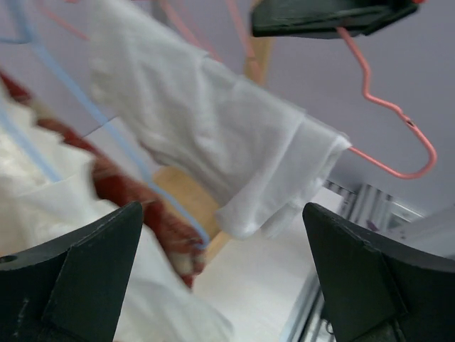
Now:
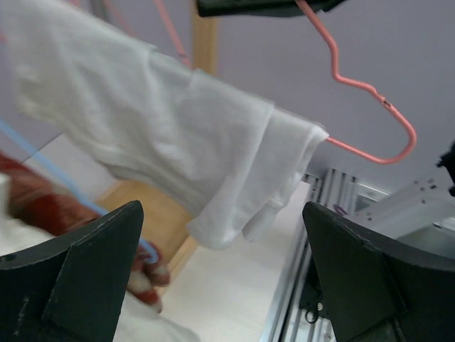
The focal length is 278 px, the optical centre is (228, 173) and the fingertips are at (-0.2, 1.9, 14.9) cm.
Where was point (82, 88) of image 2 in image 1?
[142, 83]
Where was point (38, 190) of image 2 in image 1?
[106, 170]
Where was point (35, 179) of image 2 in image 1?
[104, 160]
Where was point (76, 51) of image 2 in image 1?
[141, 52]
